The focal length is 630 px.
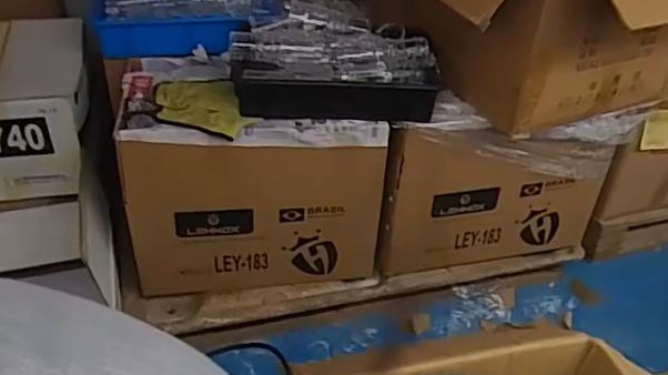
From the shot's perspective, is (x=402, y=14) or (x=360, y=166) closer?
(x=360, y=166)

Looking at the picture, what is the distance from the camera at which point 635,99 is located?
4.275ft

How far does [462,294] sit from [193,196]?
73.9 cm

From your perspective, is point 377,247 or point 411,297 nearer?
point 377,247

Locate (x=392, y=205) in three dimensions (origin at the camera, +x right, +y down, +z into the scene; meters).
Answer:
(0.130, 0.041, 1.400)

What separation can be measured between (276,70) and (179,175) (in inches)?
11.42

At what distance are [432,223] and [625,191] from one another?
0.613 meters

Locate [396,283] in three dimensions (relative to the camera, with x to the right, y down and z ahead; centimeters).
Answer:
(15.3, 23.5, 153.8)

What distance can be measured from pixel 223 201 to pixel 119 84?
0.353 meters

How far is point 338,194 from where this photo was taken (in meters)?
1.334

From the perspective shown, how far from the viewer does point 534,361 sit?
29.09 inches

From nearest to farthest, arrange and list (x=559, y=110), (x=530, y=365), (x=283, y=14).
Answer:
1. (x=530, y=365)
2. (x=559, y=110)
3. (x=283, y=14)

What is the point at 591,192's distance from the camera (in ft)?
4.925

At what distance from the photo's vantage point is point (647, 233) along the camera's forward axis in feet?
6.081

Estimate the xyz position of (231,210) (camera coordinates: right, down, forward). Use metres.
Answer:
(-0.217, 0.048, 1.329)

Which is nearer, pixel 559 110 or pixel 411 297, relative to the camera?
pixel 559 110

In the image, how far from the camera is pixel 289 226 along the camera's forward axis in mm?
1373

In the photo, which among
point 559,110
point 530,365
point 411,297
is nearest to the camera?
point 530,365

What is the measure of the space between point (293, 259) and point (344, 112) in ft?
1.249

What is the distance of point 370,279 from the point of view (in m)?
1.513

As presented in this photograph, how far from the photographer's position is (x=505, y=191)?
4.722 ft

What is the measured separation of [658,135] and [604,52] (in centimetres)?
49.8

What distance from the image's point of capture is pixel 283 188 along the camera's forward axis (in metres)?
1.307
